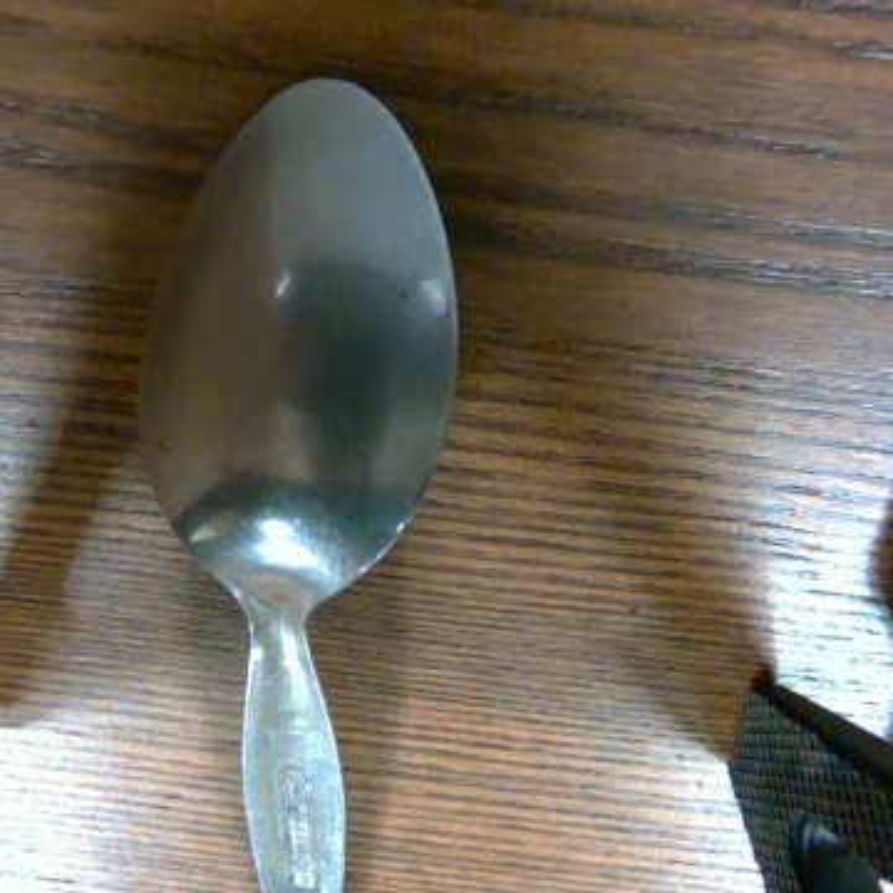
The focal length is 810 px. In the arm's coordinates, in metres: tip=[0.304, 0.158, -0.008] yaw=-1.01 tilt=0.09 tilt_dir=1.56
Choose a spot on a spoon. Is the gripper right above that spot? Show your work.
Spoon: at (298, 368)
Where the gripper would land: (354, 715)
Gap right in the image ~ -0.004 m
Gap up in the image ~ 0.048 m
Image right, in the arm's axes = (cos(yaw), sin(yaw)) = (cos(-1.01), sin(-1.01)) = (0.532, -0.847)
Image up, in the arm's axes = (-sin(yaw), cos(yaw)) = (0.847, 0.532)
Move = gap right * image right + gap up * image up = -0.004 * (0.532, -0.847) + 0.048 * (0.847, 0.532) = (0.039, 0.029) m
Target = tip + move = (0.304, 0.158) + (0.039, 0.029) = (0.343, 0.187) m
Length of the move = sqrt(0.039**2 + 0.029**2) = 0.049 m
Lined up (within 0.02 m)? 0.049 >= 0.02, so no
